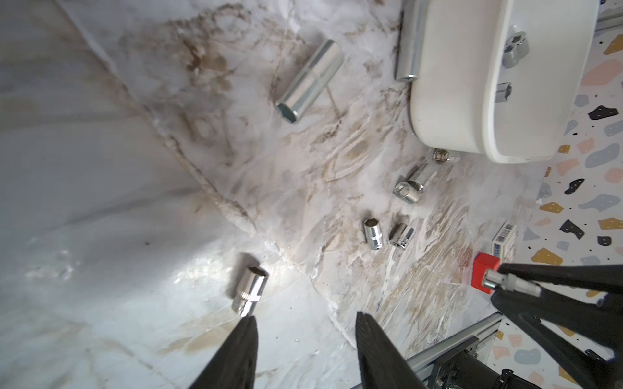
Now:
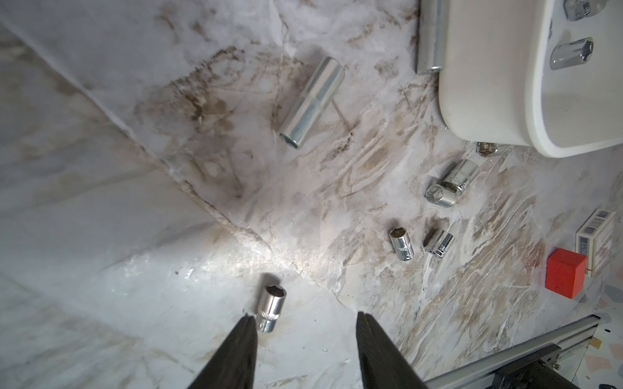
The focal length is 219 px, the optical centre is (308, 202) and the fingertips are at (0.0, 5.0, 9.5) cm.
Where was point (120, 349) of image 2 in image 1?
[57, 338]
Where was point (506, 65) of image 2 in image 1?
[469, 81]
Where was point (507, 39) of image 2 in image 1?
[470, 60]
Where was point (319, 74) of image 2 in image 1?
[323, 53]
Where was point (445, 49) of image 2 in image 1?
[420, 61]
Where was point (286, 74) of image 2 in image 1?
[288, 48]
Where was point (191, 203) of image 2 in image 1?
[175, 163]
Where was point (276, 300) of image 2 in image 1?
[260, 280]
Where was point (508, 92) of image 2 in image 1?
[470, 101]
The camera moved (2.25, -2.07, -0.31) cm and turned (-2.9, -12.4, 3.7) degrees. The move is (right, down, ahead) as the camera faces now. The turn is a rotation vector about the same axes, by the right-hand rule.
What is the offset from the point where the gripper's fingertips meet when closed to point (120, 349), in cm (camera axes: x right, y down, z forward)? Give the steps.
Same point in image 1: (57, 338)
Lens distortion: small
Corrected for the turn = (57, 338) rotated by (2.9, 12.4, -3.7) degrees = (157, 312)
Parallax in x = 157 - 120 = 37 px
Pixels from centre = 157 - 308 = -151 px
Depth = (focal length * move right - pixels from centre * move ahead) / parallax = (219 * 2.25 - (-151) * (-0.31)) / 37 = (492.75 - 46.81) / 37 = 445.94 / 37 = 12.1 cm
Right of the camera ~ -10.4 cm
Down from the camera ~ 7.6 cm
Offset = (right, down, depth) - fingertips = (-10.4, 7.6, 12.1) - (0.0, 5.0, 9.5) = (-10.4, 2.6, 2.6) cm
If I closed now, would that point be between the fingertips? no
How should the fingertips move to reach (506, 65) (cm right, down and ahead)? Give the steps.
Same point in image 1: (469, 81)
Lens distortion: small
Corrected for the turn = (469, 81) rotated by (2.9, 12.4, -3.7) degrees = (554, 22)
Parallax in x = 554 - 506 = 48 px
Pixels from centre = 554 - 308 = 246 px
Depth = (focal length * move right - pixels from centre * move ahead) / parallax = (219 * 2.25 - 246 * (-0.31)) / 48 = (492.75 - (-76.26)) / 48 = 569.01 / 48 = 11.9 cm
Right of the camera ~ 10.8 cm
Down from the camera ~ -7.0 cm
Offset = (right, down, depth) - fingertips = (10.8, -7.0, 11.9) - (0.0, 5.0, 9.5) = (10.8, -12.0, 2.4) cm
If I closed now, would that point be between the fingertips? no
